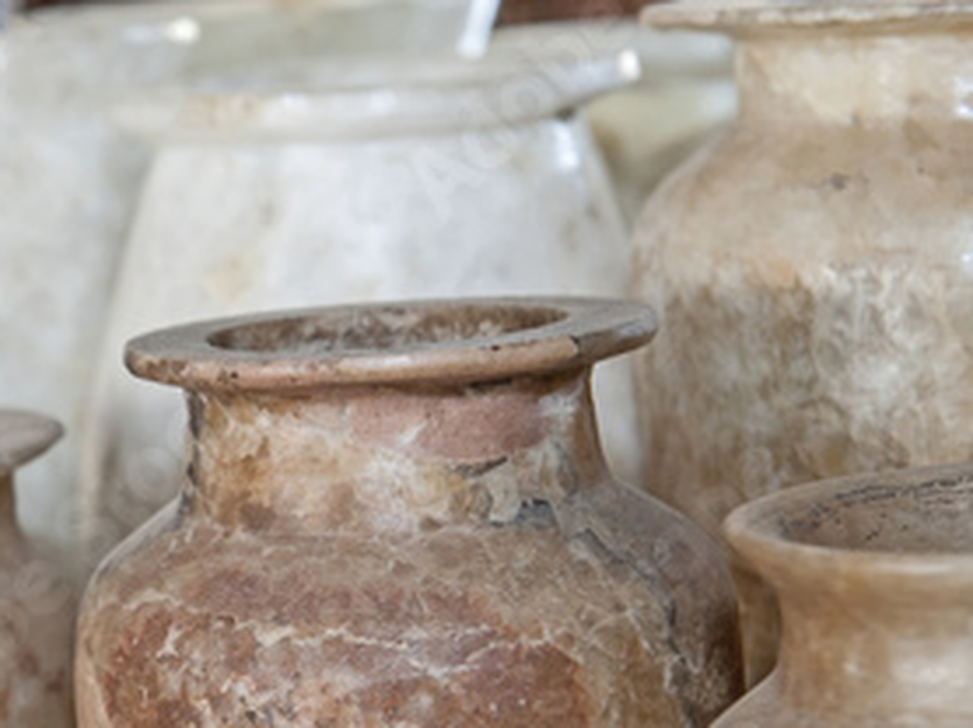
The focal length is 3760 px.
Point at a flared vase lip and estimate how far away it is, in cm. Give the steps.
Location: (390, 344)
Edges: (124, 358), (656, 330)
Apparent span = sqrt((656 - 124)**2 + (358 - 330)**2) = 533 px
Real span ~ 11.9 cm
Depth = focal length * real span / apparent span = 3760 * 11.9 / 533 = 83.9 cm
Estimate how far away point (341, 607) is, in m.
0.818
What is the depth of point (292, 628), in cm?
81.8
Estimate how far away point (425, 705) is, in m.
0.807
